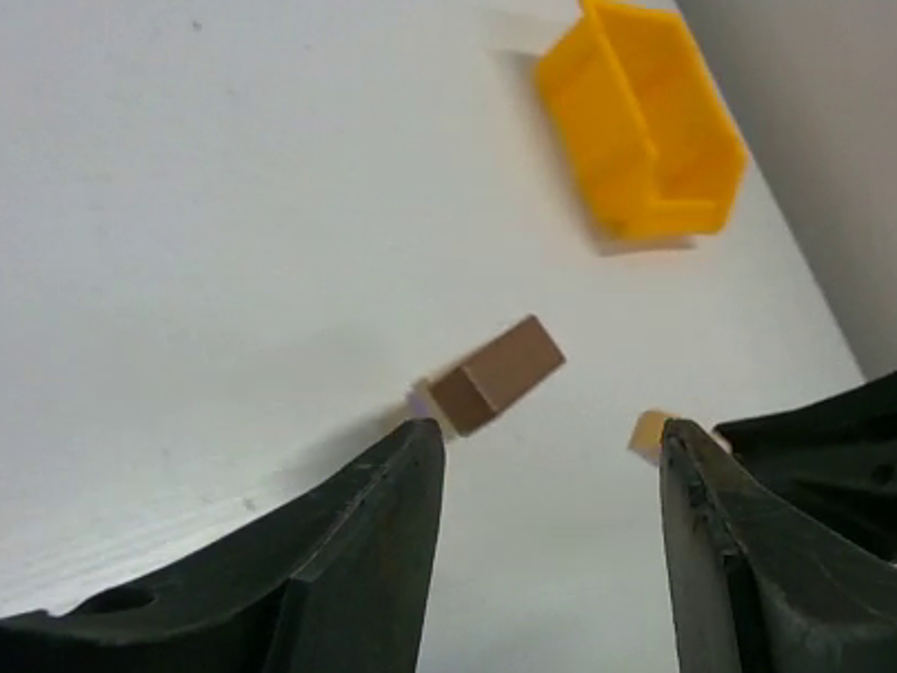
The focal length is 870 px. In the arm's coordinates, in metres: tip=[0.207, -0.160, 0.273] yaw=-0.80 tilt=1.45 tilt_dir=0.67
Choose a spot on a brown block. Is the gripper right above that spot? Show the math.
Brown block: at (478, 389)
Spot straight below the gripper: (135, 668)
Offset right in the image ≈ 0.092 m
Offset up in the image ≈ 0.112 m
Image right, in the arm's axes = (cos(yaw), sin(yaw)) = (cos(-0.80), sin(-0.80)) = (0.697, -0.717)
Image up, in the arm's axes = (-sin(yaw), cos(yaw)) = (0.717, 0.697)
Move = offset right · image right + offset up · image up = 0.092 · (0.697, -0.717) + 0.112 · (0.717, 0.697) = (0.144, 0.012) m
Goal = tip + move = (0.207, -0.160) + (0.144, 0.012) = (0.351, -0.148) m
Length of the move = √(0.144² + 0.012²) = 0.144 m
Lined up (within 0.02 m)? 0.144 ≥ 0.02, so no
